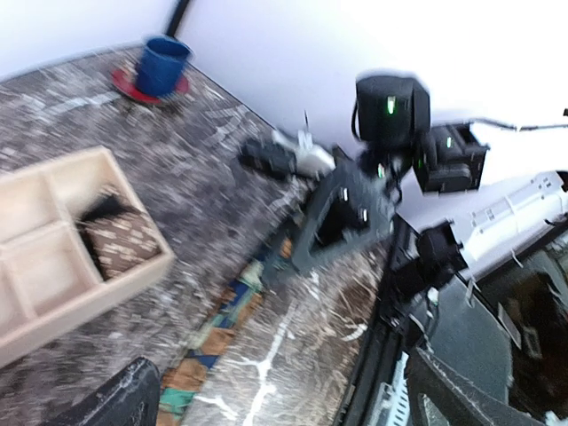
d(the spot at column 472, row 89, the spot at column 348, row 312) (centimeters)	48.8
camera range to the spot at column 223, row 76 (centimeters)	70.3
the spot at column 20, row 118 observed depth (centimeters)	31.7
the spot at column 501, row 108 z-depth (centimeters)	47.2
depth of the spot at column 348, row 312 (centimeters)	42.4
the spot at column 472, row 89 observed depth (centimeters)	48.3
